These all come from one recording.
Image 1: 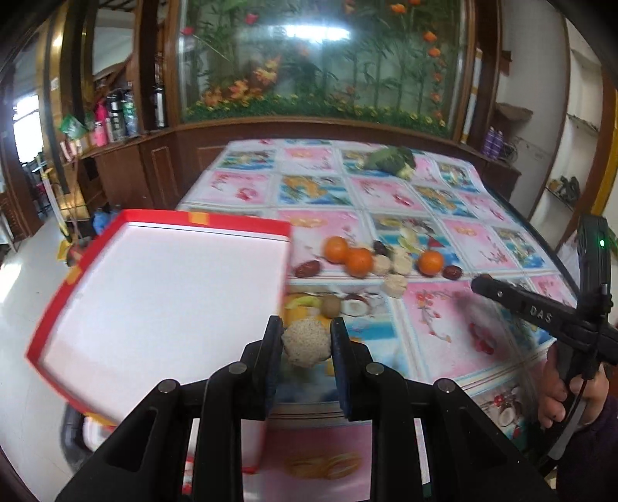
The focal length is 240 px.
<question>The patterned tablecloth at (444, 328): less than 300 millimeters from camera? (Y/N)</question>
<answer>Y.</answer>
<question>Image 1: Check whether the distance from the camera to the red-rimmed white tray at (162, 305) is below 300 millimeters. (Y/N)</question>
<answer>Y.</answer>
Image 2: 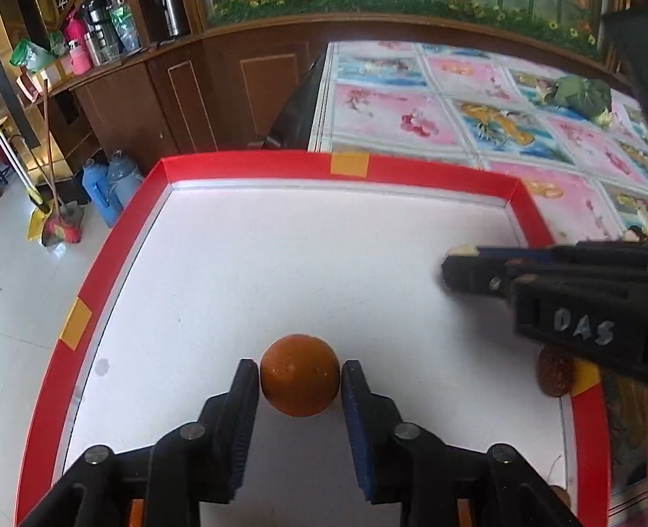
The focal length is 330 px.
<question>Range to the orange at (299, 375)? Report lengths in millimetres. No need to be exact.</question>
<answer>109 millimeters.</answer>
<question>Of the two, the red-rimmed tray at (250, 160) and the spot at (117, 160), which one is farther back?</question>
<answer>The spot at (117, 160).</answer>
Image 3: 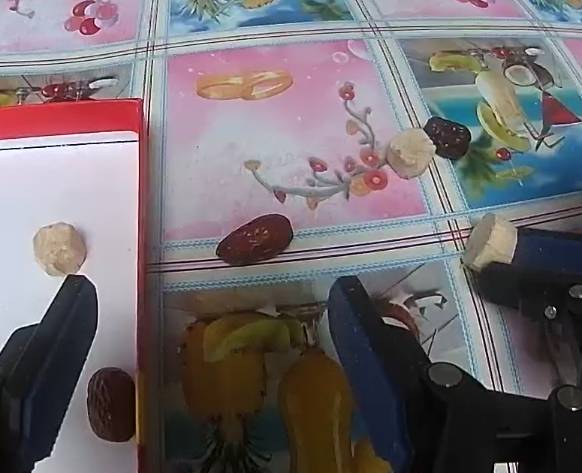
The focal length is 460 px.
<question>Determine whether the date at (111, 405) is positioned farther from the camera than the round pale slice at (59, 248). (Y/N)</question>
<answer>N.</answer>
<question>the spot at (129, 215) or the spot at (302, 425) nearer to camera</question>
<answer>The spot at (302, 425).</answer>
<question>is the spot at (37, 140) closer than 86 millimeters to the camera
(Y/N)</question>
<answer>N.</answer>
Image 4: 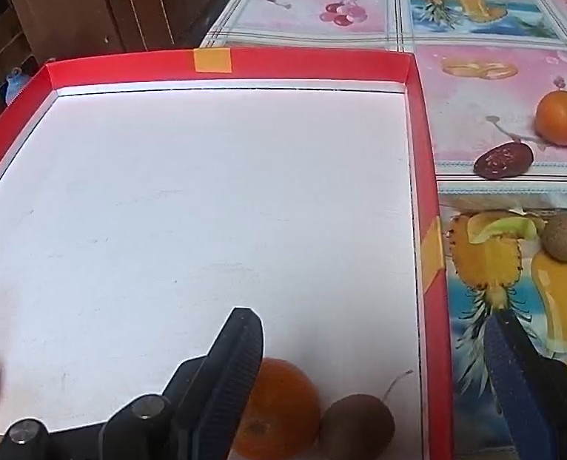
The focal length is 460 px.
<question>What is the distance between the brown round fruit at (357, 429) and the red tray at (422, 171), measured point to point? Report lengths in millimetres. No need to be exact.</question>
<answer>119 millimeters.</answer>
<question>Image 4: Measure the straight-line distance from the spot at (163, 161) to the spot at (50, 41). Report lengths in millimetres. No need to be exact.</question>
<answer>1528 millimeters.</answer>
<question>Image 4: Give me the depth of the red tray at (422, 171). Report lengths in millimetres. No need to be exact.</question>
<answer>199 millimeters.</answer>
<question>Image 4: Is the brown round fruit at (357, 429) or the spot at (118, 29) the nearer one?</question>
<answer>The brown round fruit at (357, 429).</answer>
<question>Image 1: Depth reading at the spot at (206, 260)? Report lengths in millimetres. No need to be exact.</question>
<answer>264 millimeters.</answer>
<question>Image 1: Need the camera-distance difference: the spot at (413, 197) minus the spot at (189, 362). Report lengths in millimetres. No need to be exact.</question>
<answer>272 millimeters.</answer>
